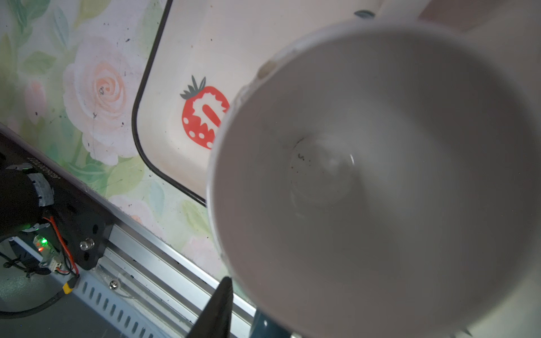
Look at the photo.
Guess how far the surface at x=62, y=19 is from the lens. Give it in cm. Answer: Its depth is about 18.8 centimetres.
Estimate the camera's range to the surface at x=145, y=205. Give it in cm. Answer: 19.5 centimetres, roughly.
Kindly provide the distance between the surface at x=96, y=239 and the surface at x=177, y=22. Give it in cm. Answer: Somewhere around 21.8 centimetres.
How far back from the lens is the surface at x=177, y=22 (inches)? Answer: Looks like 6.0 inches.
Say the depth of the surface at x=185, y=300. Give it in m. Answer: Estimated at 0.203 metres.
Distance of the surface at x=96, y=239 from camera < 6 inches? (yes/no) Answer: no
